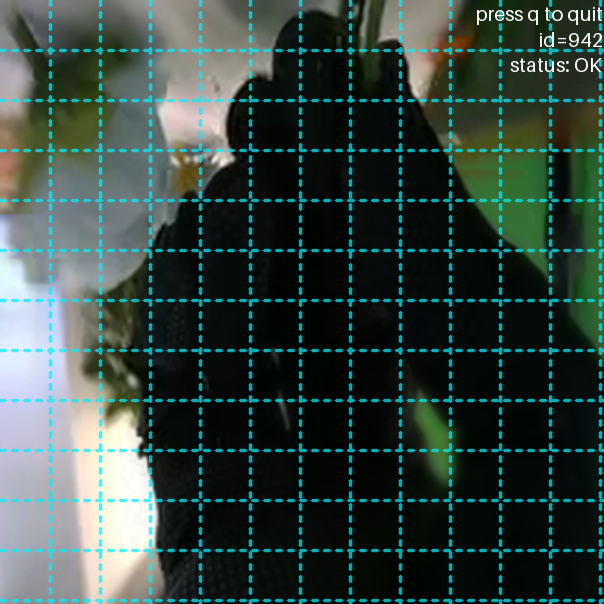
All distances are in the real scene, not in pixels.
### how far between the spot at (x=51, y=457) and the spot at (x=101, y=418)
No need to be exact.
0.4 m.

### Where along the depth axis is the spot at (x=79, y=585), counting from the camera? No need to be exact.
2.6 m.

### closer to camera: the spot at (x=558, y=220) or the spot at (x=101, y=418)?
The spot at (x=558, y=220).

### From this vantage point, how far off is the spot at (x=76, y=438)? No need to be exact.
2.6 m.

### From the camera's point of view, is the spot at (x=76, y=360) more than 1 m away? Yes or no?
Yes.

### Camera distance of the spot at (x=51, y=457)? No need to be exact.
2.6 m.

